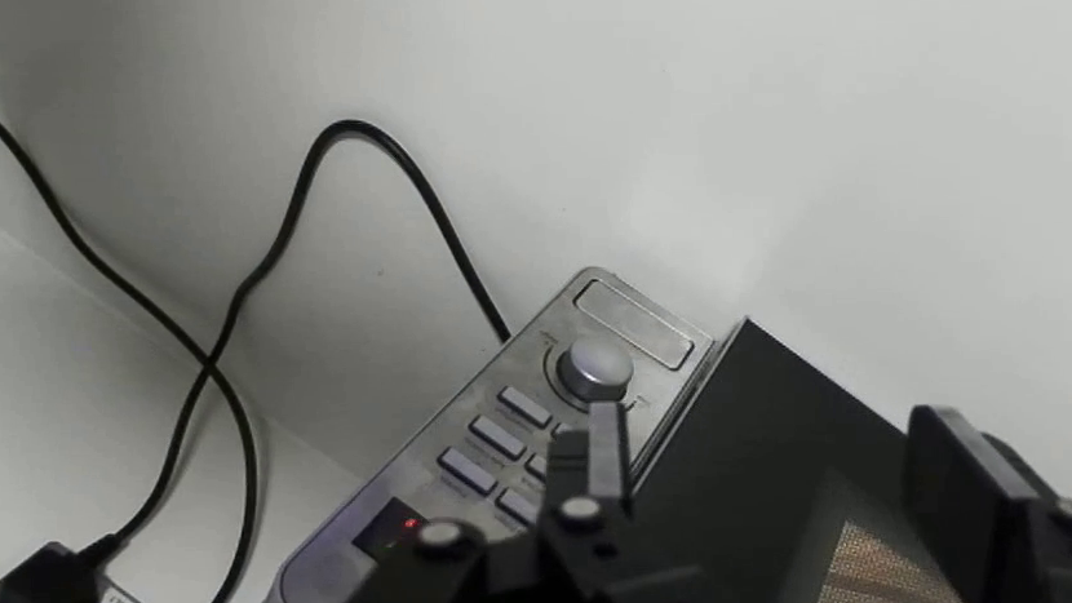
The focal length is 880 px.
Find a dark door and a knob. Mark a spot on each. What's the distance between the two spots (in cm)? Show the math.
Dark door: at (802, 533), depth ≈ 37.1 cm
Knob: at (597, 366), depth ≈ 38.6 cm
Offset across the image ≈ 11.1 cm
Depth offset = 38.6 - 37.1 = 1.5 cm
Total distance = √(offset across the image² + depth offset²) = √(11.1² + 1.5²) = 11.2 cm
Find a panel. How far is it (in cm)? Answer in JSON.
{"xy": [484, 440], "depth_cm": 34.8}
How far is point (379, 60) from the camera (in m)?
0.47
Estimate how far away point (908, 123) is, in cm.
36.6
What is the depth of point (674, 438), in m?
0.38
